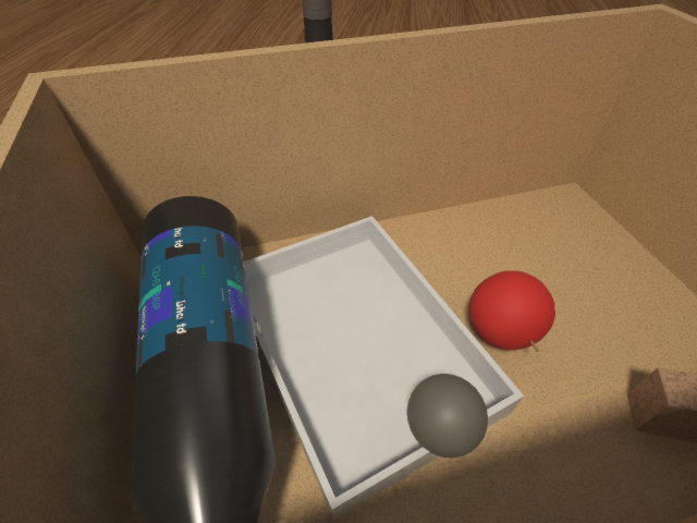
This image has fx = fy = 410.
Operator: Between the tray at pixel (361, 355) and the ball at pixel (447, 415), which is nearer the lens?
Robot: ball
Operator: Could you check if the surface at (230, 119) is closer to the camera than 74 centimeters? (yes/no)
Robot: Yes.
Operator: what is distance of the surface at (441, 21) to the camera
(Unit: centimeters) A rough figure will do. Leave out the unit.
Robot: 103
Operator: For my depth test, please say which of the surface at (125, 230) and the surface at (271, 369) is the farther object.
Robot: surface at (125, 230)
